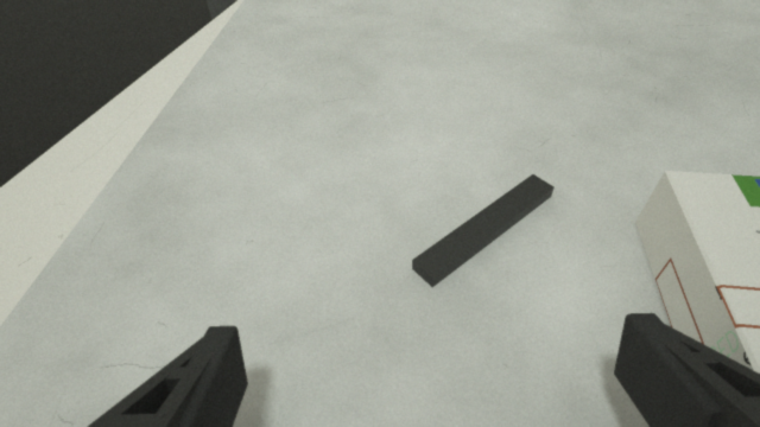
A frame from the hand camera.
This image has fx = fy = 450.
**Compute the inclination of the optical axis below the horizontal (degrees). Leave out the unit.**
47

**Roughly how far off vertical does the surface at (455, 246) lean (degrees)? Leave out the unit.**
90

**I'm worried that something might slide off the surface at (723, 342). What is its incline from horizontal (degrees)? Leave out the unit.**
90

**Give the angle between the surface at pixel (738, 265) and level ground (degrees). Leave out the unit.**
0

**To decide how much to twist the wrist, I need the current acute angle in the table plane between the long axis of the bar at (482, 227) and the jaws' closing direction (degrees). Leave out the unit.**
39

